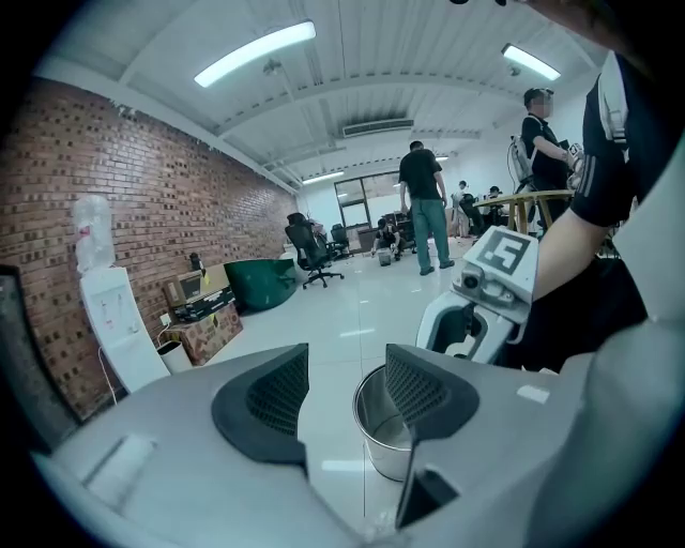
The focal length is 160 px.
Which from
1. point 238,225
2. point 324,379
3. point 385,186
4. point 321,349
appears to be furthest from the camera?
point 385,186

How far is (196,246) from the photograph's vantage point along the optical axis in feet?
4.704

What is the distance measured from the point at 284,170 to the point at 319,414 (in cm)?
451.7

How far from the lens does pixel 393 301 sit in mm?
1471

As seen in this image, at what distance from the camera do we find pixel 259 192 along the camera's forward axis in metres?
2.929

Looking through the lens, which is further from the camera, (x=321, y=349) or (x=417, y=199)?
(x=417, y=199)

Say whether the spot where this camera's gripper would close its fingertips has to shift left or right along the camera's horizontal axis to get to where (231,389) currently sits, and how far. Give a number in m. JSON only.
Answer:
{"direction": "left", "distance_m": 0.059}

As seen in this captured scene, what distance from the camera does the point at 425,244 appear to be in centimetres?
199.1

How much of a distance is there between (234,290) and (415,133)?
483.4 centimetres

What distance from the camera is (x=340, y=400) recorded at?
588 millimetres

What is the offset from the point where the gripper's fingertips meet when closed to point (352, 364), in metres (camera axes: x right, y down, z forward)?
(0.033, 0.472, 0.693)

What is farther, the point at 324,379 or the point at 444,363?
the point at 324,379

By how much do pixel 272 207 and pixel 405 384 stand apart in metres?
4.026

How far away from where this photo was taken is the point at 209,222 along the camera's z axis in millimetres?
1644

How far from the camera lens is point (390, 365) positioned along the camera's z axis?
0.350ft

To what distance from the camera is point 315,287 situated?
251.7cm

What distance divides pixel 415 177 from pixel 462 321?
6.750 ft

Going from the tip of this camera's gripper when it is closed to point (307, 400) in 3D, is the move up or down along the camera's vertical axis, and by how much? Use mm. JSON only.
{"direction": "down", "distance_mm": 555}

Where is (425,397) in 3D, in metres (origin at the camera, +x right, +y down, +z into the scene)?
(0.044, 0.071, 0.069)

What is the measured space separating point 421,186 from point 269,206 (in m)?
3.072

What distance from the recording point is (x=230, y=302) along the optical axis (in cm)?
139.2

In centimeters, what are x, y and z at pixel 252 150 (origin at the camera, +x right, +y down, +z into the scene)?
(-179.6, -228.1, 246.2)

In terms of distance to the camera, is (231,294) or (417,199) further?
(417,199)

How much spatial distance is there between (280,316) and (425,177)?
2.312 metres

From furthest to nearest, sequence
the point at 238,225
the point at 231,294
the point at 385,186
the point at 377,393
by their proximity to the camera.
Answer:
1. the point at 385,186
2. the point at 238,225
3. the point at 231,294
4. the point at 377,393

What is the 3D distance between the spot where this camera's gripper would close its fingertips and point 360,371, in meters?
0.791

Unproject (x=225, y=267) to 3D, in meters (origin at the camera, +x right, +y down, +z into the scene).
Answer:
(-1.316, -0.012, 1.544)
